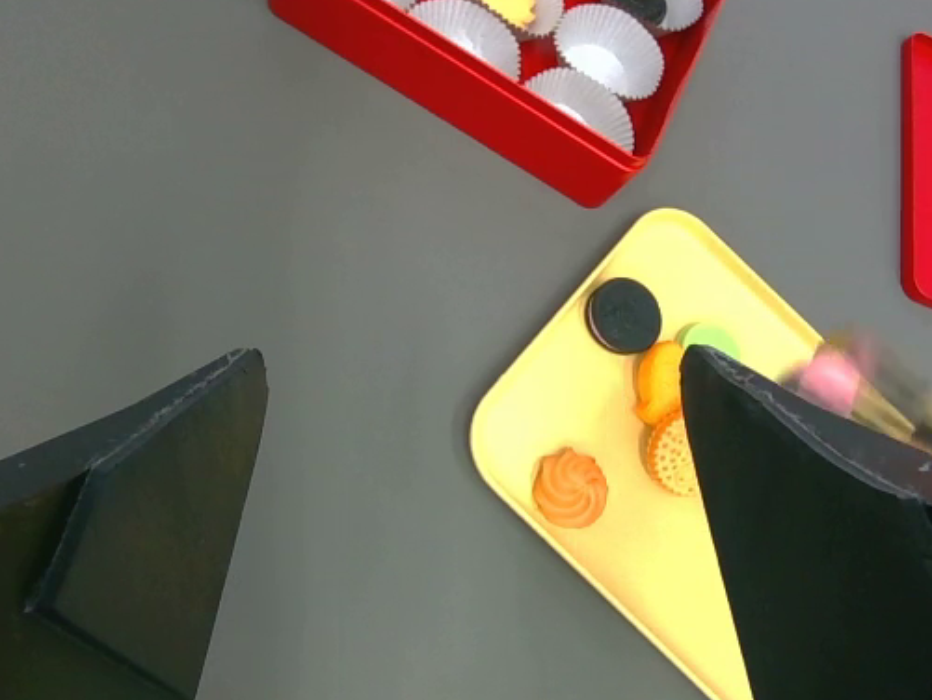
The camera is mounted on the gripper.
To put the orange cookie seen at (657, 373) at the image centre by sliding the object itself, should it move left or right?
Left.
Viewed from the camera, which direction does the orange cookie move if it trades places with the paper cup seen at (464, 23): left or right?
Left.
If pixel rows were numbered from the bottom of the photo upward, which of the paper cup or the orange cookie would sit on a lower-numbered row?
The orange cookie.
